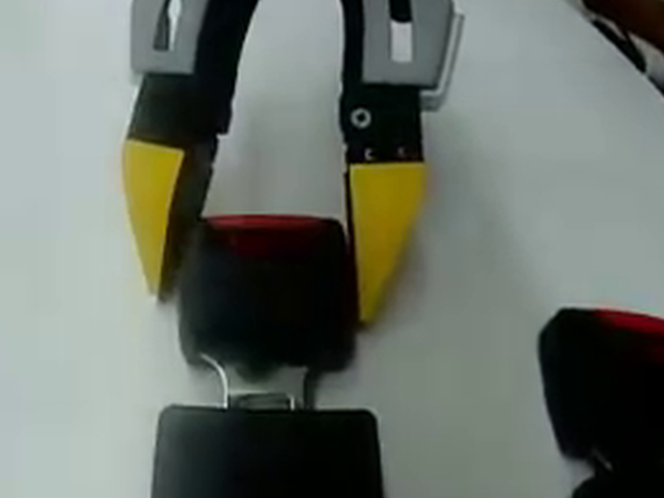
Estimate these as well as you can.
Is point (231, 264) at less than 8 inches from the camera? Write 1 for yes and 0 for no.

1

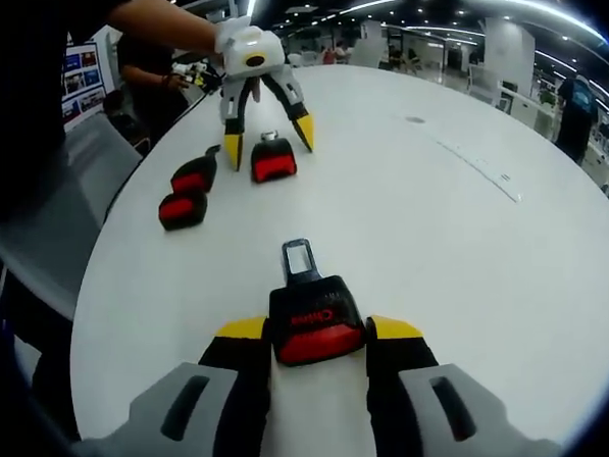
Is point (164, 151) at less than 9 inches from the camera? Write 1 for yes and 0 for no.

0

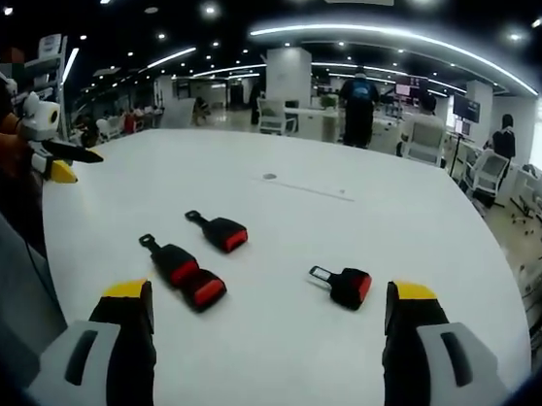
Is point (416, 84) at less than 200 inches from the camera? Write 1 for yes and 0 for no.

1

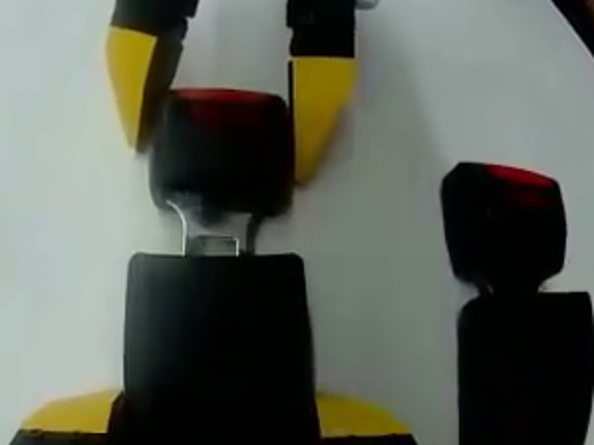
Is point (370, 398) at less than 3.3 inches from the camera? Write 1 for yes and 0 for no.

0

